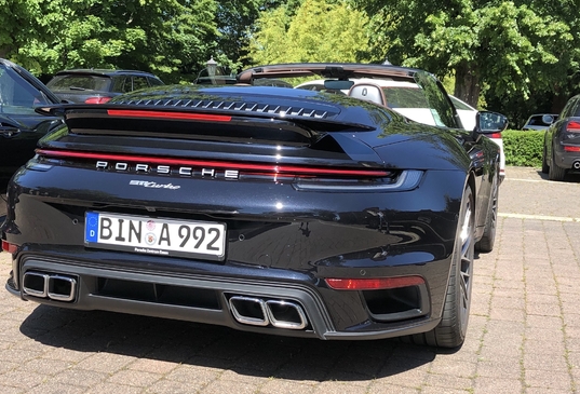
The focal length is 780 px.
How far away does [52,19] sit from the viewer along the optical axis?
14951 mm

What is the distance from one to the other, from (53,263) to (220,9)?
44406mm

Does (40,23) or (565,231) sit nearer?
(565,231)

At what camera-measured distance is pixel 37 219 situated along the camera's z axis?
3421 millimetres

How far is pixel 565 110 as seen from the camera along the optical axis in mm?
15126

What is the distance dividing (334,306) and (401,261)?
333 mm

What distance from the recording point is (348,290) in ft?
10.3

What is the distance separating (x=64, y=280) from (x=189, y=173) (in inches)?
28.8

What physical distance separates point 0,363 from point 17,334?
44cm

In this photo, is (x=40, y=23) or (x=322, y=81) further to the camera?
(x=40, y=23)

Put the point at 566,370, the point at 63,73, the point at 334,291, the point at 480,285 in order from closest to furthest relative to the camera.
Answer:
the point at 334,291, the point at 566,370, the point at 480,285, the point at 63,73

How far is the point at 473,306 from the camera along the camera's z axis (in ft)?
15.9

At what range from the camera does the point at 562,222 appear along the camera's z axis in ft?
29.5

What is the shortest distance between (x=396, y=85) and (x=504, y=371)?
95.1 inches

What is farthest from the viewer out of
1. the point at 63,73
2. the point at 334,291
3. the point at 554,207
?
the point at 63,73

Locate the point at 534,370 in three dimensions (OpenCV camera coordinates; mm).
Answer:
(1137, 810, 3657)

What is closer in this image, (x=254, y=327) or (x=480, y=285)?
(x=254, y=327)

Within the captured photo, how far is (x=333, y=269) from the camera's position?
10.2 feet

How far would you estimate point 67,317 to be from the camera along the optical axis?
414cm

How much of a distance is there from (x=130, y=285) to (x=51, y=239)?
0.41 meters

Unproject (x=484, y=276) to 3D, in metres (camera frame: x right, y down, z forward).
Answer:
(1.42, 0.59, 5.75)

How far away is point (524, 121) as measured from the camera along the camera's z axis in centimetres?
4841

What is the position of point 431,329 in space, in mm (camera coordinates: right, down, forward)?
(632, 594, 3499)
